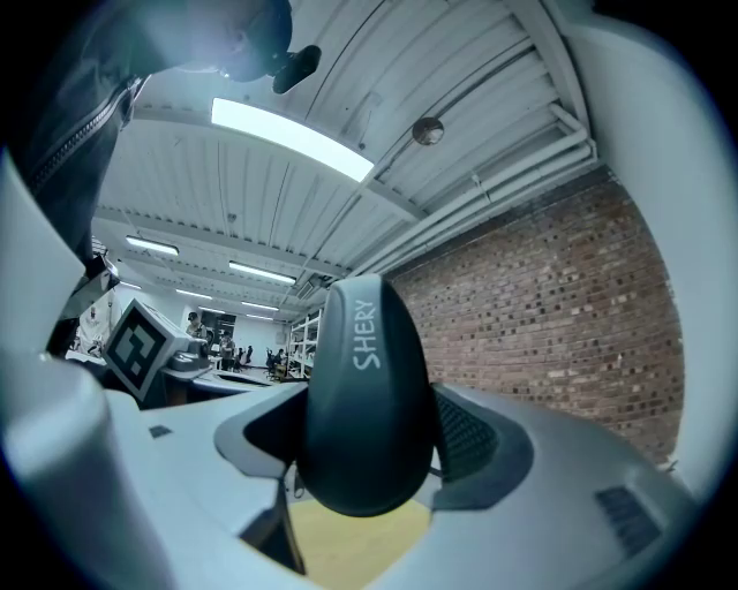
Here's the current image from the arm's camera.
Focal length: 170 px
point (405, 281) observed depth - 7.6 ft
depth at point (383, 237) - 8.0 ft
sensor-to-point (247, 153) distance - 3.7 ft
point (316, 289) camera range - 12.0 ft
sensor-to-point (227, 169) distance - 4.1 ft
point (474, 365) to point (405, 281) straight line - 4.4 ft
point (486, 367) camera distance - 4.2 ft
point (474, 365) distance from lens - 4.4 ft
